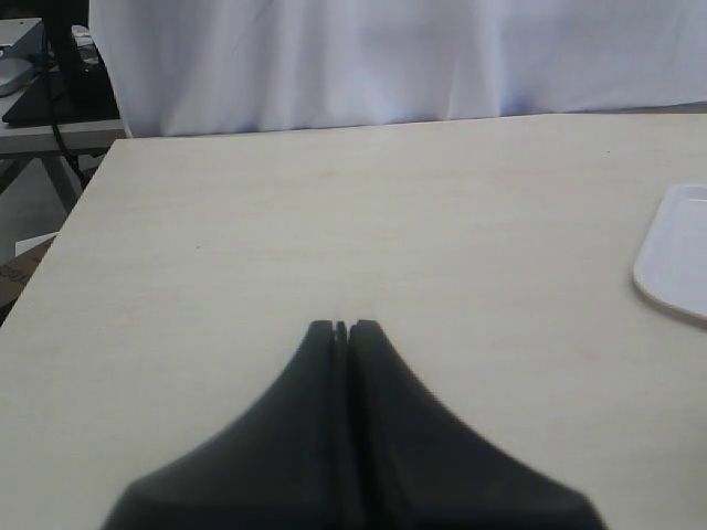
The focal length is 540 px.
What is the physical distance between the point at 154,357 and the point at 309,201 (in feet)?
0.724

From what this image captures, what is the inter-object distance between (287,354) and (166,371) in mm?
80

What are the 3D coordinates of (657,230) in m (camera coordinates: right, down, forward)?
(0.250, -0.008, 0.447)

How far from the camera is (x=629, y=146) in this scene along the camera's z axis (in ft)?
1.933

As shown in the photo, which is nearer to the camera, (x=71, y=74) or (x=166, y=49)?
(x=166, y=49)

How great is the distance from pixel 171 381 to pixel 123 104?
0.423 m

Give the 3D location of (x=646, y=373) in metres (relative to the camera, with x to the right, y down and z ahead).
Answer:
(0.178, 0.080, 0.330)

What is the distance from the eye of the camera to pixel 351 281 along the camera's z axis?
0.426 metres

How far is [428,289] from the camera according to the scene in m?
0.412

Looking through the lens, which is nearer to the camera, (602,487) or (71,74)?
(602,487)

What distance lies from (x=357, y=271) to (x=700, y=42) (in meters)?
0.505

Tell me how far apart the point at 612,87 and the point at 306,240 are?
43.1cm

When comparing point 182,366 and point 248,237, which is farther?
point 248,237

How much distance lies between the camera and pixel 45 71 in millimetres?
809

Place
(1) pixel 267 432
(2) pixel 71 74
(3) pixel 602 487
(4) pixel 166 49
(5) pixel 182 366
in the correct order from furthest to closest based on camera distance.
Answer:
(2) pixel 71 74 > (4) pixel 166 49 > (5) pixel 182 366 > (3) pixel 602 487 > (1) pixel 267 432

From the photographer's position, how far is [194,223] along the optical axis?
20.12 inches

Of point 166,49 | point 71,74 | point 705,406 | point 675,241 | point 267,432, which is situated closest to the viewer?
point 267,432

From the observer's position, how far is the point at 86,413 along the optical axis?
0.337 metres

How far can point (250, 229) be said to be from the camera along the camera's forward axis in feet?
1.636

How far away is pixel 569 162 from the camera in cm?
56.7

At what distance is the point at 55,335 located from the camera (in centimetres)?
39.8

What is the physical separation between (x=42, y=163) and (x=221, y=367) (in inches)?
25.81

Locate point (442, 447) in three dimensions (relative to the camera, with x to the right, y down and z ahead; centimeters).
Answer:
(1.2, 2.7, 7.0)
